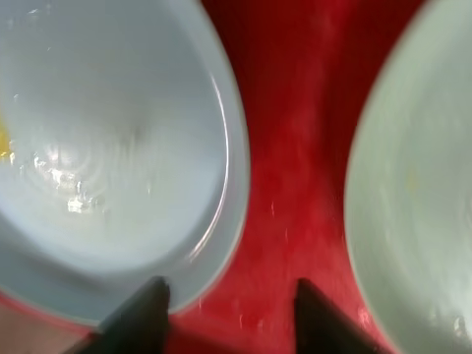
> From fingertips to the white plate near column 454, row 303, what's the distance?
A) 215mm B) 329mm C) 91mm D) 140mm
C
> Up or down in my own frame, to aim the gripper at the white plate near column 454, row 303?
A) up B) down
B
